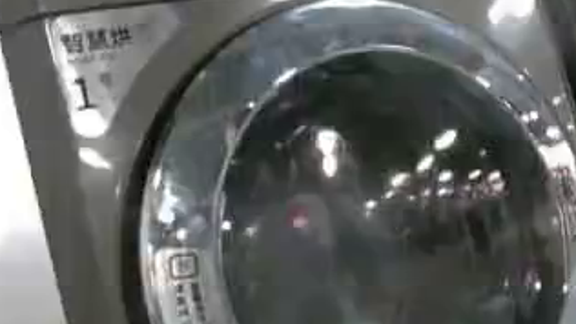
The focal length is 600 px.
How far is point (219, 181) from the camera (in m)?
0.575
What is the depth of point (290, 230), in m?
0.683
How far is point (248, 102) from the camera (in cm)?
60.5
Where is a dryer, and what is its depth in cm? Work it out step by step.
Location: (323, 206)
Endpoints: (40, 202), (559, 74)
Size in the image = √((559 − 40)² + (202 − 74)²) = 535 px
Real size ≈ 65.6 cm
Depth = focal length × real size / size in the image = 600 × 65.6 / 535 = 73.6 cm
